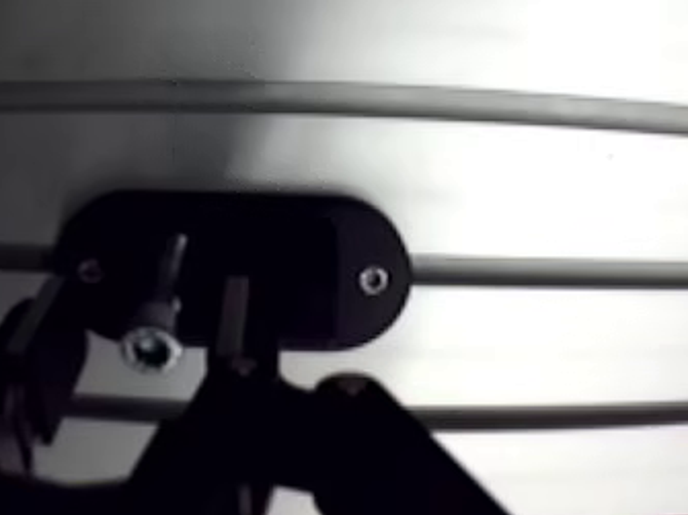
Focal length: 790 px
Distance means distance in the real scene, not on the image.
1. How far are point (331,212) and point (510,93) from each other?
The actual distance between point (331,212) and point (510,93) is close to 0.063 meters.
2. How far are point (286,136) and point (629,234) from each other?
The actual distance between point (286,136) and point (629,234) is close to 0.110 meters.
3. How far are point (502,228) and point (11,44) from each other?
The actual distance between point (502,228) and point (11,44) is close to 0.156 meters.
